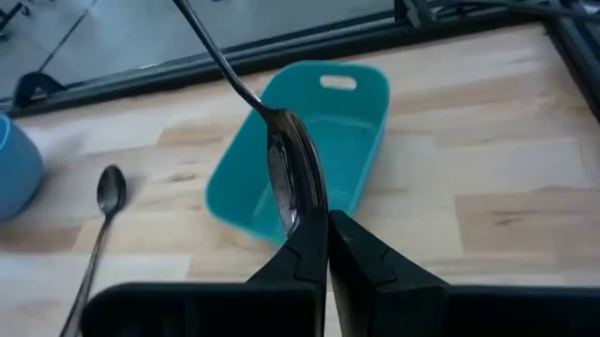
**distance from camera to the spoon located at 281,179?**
Approximately 12.2 centimetres.

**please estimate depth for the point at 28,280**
Roughly 30.8 centimetres from the viewpoint.

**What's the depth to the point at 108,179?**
It's about 32.6 centimetres away.

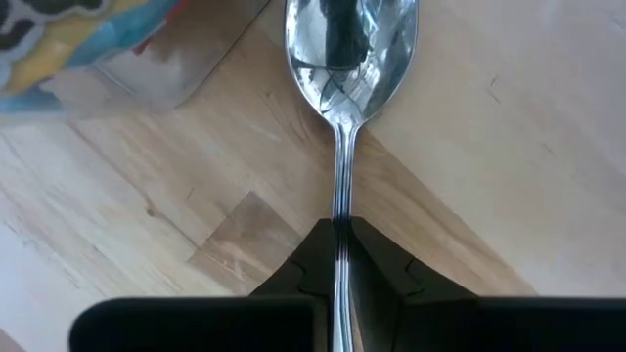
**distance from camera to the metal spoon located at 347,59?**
Approximately 9.9 centimetres.

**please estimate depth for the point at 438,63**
Roughly 10.3 centimetres from the viewpoint.

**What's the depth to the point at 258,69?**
It's about 11.0 centimetres away.

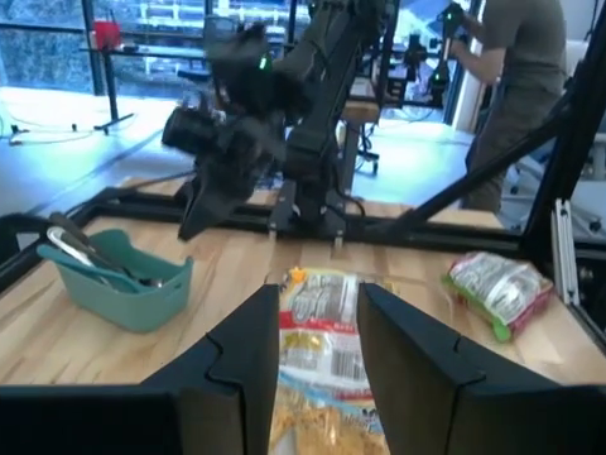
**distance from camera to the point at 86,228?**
Approximately 64.2 centimetres.

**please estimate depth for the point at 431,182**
Roughly 317.2 centimetres from the viewpoint.

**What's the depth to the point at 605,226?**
It's about 268.9 centimetres away.

